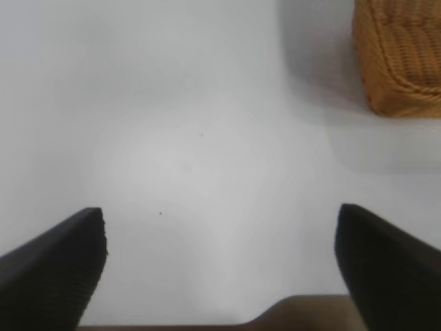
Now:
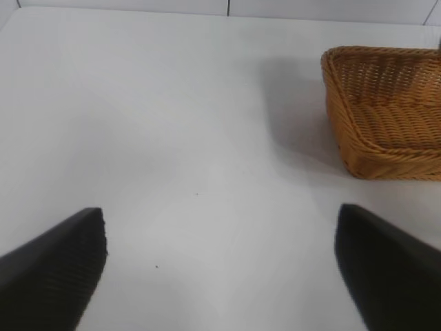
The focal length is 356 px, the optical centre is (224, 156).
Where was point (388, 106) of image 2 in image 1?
[424, 27]
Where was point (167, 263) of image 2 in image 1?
[170, 209]
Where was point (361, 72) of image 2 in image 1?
out of view
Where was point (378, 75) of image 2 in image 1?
out of view
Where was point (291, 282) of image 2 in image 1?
[300, 230]
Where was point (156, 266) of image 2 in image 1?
[160, 212]
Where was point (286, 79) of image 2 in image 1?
out of view
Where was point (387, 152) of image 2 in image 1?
[421, 91]
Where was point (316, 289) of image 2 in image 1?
[326, 237]
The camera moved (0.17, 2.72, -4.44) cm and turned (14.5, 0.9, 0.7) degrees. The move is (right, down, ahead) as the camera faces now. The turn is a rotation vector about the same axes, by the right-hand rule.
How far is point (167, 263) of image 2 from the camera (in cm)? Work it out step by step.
In image 1: (170, 209)
Lens distortion: small
Corrected for the turn = (170, 209) rotated by (-14.5, -0.9, -0.7) degrees = (161, 308)
Shift in y = 308 - 263 = 45 px
Pixels from centre = 308 - 156 = 152 px
Depth = (focal length * move down - pixels from centre * move ahead) / shift = (356 * 2.72 - 152 * (-4.44)) / 45 = (968.32 - (-674.88)) / 45 = 1643.2 / 45 = 36.5 cm
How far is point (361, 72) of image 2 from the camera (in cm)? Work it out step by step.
In image 1: out of view, so can't triangulate
Depth by eye: about 50.7 cm
